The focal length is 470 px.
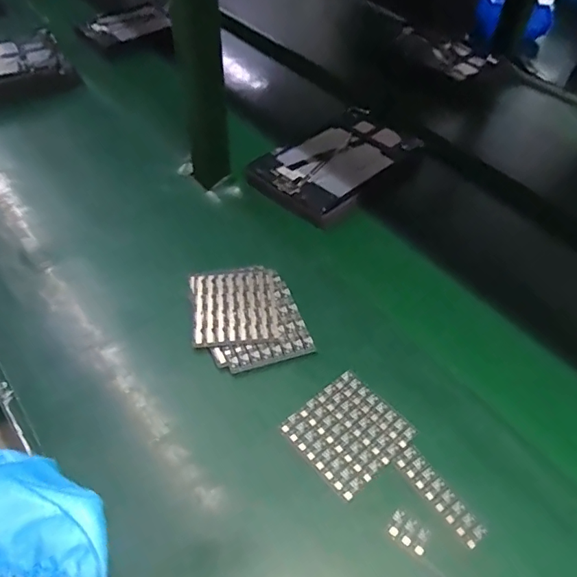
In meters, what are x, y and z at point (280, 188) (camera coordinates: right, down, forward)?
(-0.011, -0.138, 0.667)

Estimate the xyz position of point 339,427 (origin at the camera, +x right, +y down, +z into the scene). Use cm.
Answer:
(5.0, 13.7, 45.6)

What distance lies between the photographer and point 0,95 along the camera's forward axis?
35.66 inches

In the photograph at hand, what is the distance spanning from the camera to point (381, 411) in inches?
18.53

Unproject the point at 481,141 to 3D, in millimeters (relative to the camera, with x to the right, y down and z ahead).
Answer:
(426, -322, 1083)

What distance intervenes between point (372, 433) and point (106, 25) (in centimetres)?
102.2

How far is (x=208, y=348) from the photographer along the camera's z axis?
0.51 m

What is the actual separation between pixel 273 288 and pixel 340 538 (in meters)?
0.28

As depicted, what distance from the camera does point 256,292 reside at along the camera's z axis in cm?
55.7

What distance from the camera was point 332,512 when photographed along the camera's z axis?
1.323ft

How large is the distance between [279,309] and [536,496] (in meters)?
0.32

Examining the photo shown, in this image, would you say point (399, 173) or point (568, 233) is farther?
point (568, 233)

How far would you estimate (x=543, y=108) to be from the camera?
0.99 meters

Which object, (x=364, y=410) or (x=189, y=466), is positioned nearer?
(x=189, y=466)

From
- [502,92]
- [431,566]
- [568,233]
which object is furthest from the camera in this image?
[502,92]

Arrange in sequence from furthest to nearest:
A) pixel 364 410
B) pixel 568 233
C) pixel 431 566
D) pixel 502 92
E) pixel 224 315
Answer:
pixel 502 92 > pixel 568 233 > pixel 224 315 > pixel 364 410 > pixel 431 566

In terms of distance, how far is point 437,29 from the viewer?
1.18 m

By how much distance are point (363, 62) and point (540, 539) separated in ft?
4.17

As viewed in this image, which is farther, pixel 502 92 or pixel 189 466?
pixel 502 92

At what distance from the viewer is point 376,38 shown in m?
1.26

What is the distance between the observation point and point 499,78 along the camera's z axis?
0.96m

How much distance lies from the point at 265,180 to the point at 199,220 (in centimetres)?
11.1

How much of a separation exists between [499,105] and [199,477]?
94.8cm
